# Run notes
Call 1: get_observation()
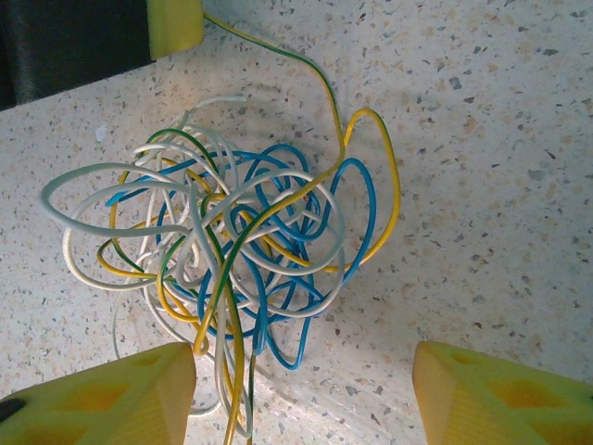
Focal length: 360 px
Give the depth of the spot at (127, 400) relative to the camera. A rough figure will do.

I'd estimate 65 mm.

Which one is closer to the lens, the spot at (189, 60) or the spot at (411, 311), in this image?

Looks like the spot at (411, 311).

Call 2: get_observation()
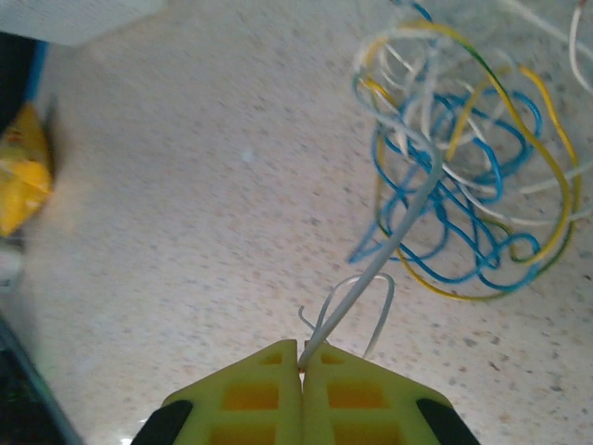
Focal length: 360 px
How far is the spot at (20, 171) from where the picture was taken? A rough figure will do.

I'd estimate 395 mm.

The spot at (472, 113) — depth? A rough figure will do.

The depth is 162 mm.

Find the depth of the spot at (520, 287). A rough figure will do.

Depth: 143 mm.

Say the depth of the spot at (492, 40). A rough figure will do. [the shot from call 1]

About 120 mm from the camera.

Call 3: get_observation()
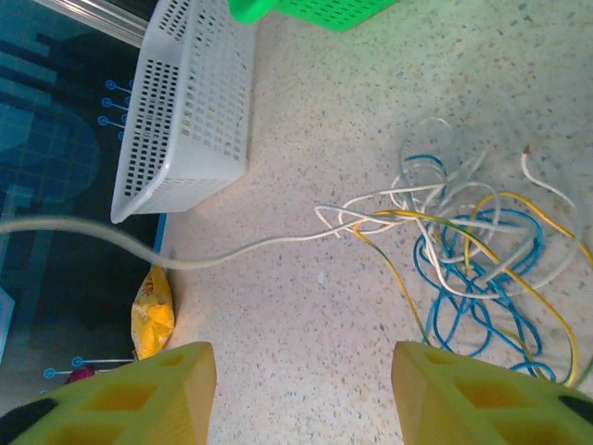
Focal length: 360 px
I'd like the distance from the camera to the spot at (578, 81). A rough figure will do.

174 mm, roughly.

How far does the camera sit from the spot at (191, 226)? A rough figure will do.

Maybe 557 mm.

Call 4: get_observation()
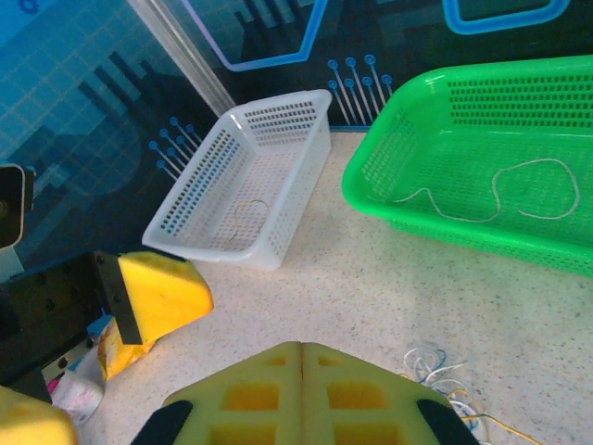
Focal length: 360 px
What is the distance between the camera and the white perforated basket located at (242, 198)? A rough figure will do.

It's roughly 720 mm from the lens.

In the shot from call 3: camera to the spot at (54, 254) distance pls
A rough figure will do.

About 631 mm from the camera.

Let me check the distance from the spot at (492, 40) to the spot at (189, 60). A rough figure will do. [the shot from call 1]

Just about 125 mm.

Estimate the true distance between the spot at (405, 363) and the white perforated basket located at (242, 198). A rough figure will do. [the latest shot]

Approximately 443 mm.

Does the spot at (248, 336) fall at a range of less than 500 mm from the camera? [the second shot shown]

yes

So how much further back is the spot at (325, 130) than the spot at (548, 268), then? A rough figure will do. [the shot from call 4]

237 mm behind.

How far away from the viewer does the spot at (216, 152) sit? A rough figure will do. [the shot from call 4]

It's roughly 728 mm from the lens.

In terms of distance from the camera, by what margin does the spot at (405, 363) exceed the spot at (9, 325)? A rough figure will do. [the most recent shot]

Around 228 mm, I think.

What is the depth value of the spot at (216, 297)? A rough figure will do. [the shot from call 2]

That's 244 mm.

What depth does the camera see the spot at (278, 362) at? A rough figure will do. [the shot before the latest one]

That's 321 mm.

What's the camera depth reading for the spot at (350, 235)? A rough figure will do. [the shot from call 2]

I'd say 190 mm.

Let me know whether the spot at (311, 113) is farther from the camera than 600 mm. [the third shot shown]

no

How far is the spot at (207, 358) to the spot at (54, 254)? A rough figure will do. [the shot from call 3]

Around 676 mm.

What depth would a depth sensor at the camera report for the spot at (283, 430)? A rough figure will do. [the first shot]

Its depth is about 138 mm.

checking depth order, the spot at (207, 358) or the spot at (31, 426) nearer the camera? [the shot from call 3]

Looks like the spot at (31, 426).

